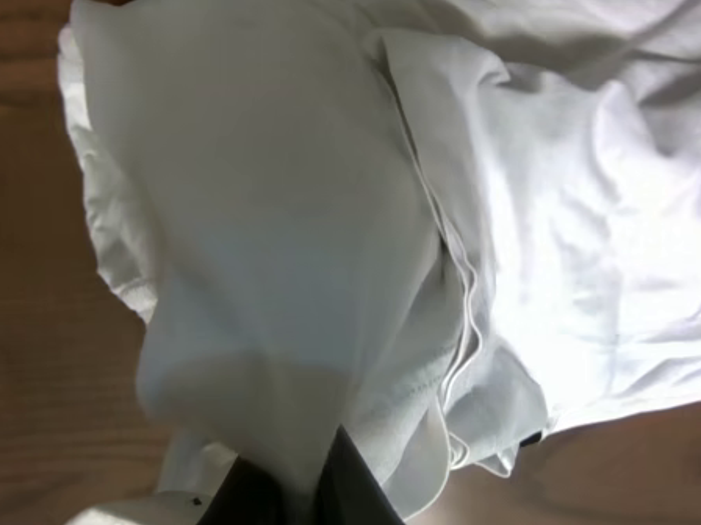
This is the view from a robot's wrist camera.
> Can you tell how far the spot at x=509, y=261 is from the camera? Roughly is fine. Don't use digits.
Two hundred three millimetres
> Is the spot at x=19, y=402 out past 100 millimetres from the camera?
Yep
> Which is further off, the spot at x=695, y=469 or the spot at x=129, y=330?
The spot at x=695, y=469
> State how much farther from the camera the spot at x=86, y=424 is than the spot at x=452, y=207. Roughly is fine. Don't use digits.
Forty-eight millimetres
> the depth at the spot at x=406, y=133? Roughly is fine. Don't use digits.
One hundred ninety-three millimetres
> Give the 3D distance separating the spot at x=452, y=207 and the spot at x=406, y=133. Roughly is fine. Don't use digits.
Thirty-two millimetres
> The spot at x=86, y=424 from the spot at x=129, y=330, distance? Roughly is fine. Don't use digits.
Fifty-five millimetres
